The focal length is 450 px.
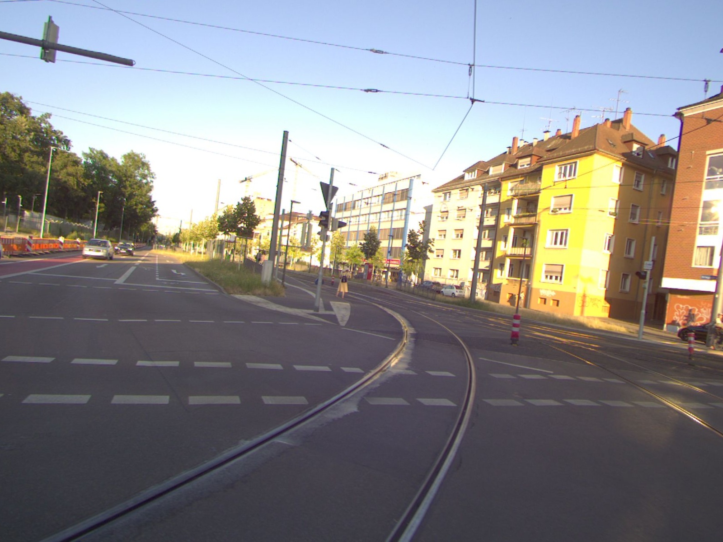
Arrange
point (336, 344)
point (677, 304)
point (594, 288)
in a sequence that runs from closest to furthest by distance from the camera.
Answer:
point (336, 344), point (677, 304), point (594, 288)

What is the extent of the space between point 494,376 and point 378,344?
269 cm

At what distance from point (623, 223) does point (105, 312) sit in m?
45.8

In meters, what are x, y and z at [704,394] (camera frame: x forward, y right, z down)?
(8.18, 6.45, 2.25)

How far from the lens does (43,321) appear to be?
785 centimetres

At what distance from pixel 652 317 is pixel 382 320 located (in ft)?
140

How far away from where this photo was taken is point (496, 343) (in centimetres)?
1179

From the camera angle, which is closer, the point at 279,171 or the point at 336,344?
the point at 336,344

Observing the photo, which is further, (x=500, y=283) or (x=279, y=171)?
(x=500, y=283)

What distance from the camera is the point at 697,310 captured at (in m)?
32.9

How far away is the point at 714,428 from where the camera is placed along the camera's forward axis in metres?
5.90

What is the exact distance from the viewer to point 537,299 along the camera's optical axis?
45074 mm

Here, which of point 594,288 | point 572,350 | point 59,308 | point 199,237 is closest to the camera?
point 59,308

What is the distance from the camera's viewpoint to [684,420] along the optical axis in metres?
6.08

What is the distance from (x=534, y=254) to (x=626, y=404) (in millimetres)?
42313

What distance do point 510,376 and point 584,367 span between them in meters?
2.99

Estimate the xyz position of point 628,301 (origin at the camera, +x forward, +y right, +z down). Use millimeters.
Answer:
(43801, 26628, 2986)

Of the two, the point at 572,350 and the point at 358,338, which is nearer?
the point at 358,338

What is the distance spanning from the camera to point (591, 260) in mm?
41425

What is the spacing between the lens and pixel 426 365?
7791 mm

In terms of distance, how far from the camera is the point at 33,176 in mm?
75574

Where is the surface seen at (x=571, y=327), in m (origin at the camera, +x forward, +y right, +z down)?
(22.39, 10.69, 2.75)

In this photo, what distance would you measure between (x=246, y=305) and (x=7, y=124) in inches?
3376
